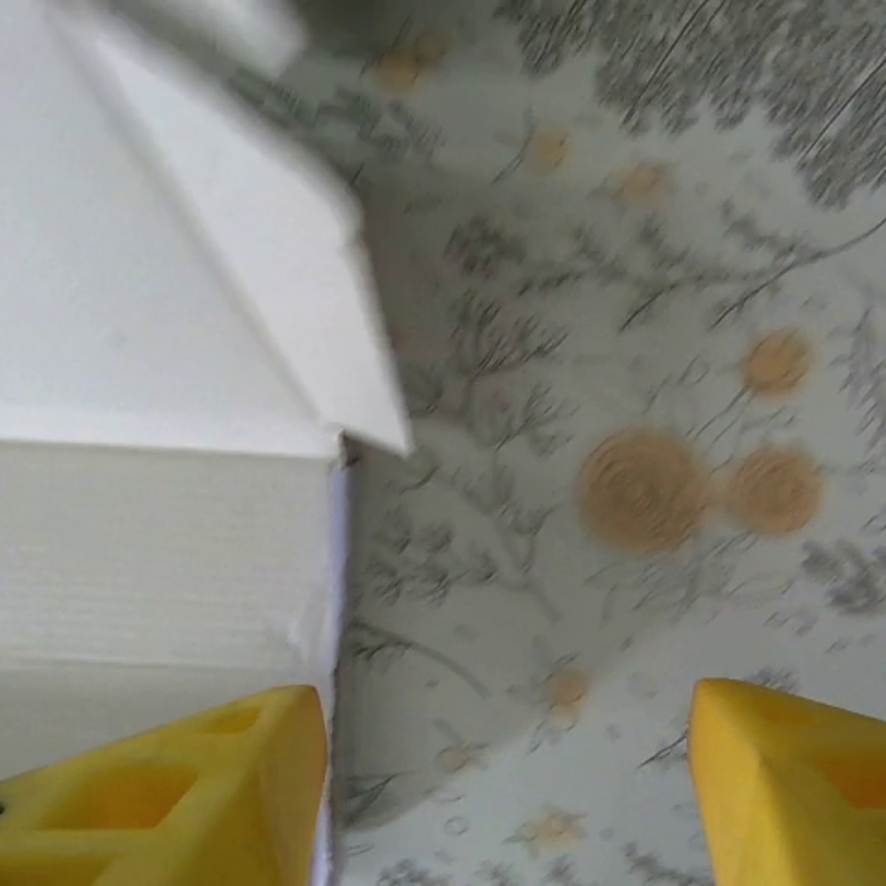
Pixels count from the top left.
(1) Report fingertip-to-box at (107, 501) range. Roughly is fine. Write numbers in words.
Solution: seventeen centimetres
